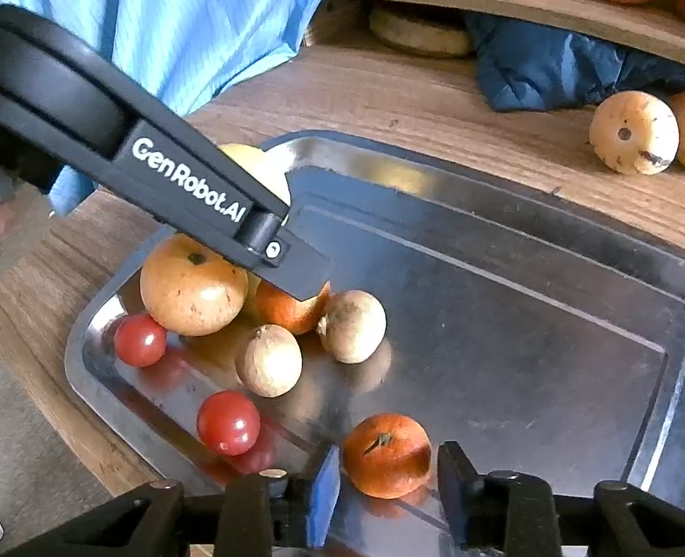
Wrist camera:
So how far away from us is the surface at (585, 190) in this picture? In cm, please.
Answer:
25.3 centimetres
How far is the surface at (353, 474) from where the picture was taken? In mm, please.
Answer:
156 millimetres
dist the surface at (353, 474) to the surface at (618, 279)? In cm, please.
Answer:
15.0 centimetres
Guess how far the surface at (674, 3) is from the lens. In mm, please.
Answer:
261 millimetres
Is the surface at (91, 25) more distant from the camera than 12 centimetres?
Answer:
Yes
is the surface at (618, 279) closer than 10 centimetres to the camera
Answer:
No
